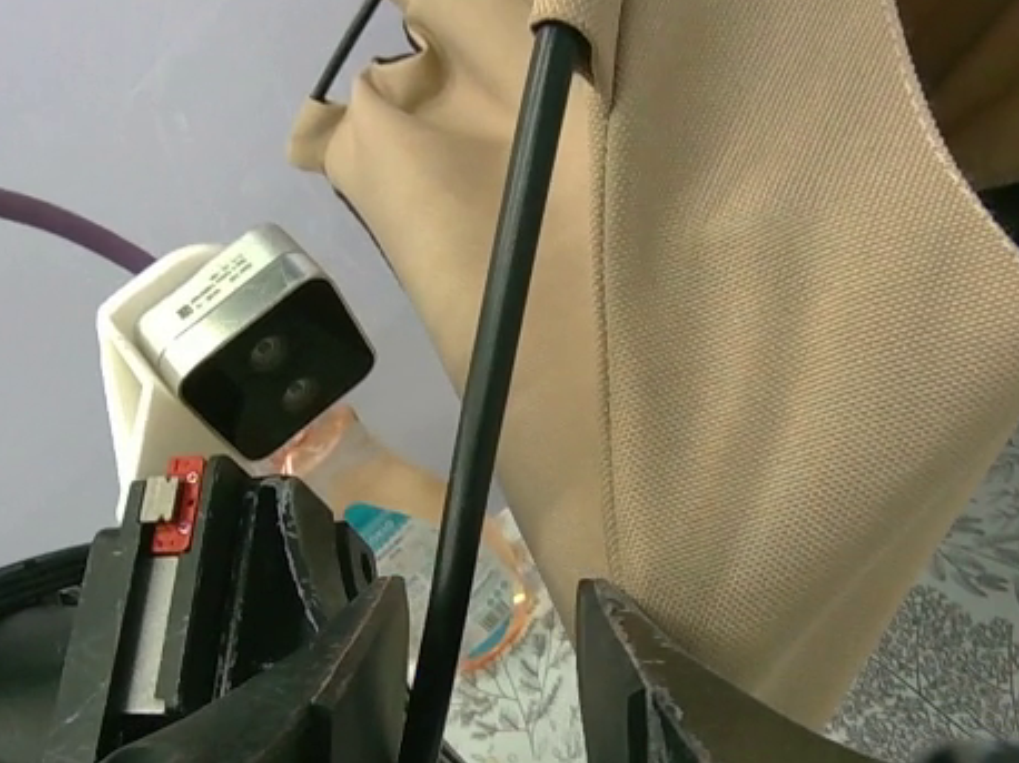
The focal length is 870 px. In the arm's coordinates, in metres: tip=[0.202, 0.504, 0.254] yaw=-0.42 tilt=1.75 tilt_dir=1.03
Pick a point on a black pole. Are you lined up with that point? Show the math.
Black pole: pixel (559, 47)
Where the gripper would land if lowered straight down: below the image
Error right in the image ≈ 0.054 m
Error up in the image ≈ 0.033 m
Image right, in the arm's axes = (cos(yaw), sin(yaw)) = (cos(-0.42), sin(-0.42)) = (0.913, -0.408)
Image up, in the arm's axes = (-sin(yaw), cos(yaw)) = (0.408, 0.913)
Move = error right × image right + error up × image up = 0.054 × (0.913, -0.408) + 0.033 × (0.408, 0.913) = (0.063, 0.008) m
Goal = tip + move = (0.202, 0.504) + (0.063, 0.008) = (0.265, 0.512) m
Length of the move = √(0.063² + 0.008²) = 0.064 m
Lined up (within 0.02 m)? 0.064 ≥ 0.02, so no
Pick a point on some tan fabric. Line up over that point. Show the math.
Tan fabric: pixel (790, 339)
Where the gripper would land if lowered straight down: below the image
Error right in the image ≈ 0.064 m
Error up in the image ≈ 0.020 m
Image right, in the arm's axes = (cos(yaw), sin(yaw)) = (cos(-0.42), sin(-0.42)) = (0.913, -0.408)
Image up, in the arm's axes = (-sin(yaw), cos(yaw)) = (0.408, 0.913)
Move = error right × image right + error up × image up = 0.064 × (0.913, -0.408) + 0.020 × (0.408, 0.913) = (0.067, -0.008) m
Goal = tip + move = (0.202, 0.504) + (0.067, -0.008) = (0.269, 0.496) m
Length of the move = √(0.067² + (-0.008)²) = 0.067 m
Already lined up (within 0.02 m)? 0.067 ≥ 0.02, so no
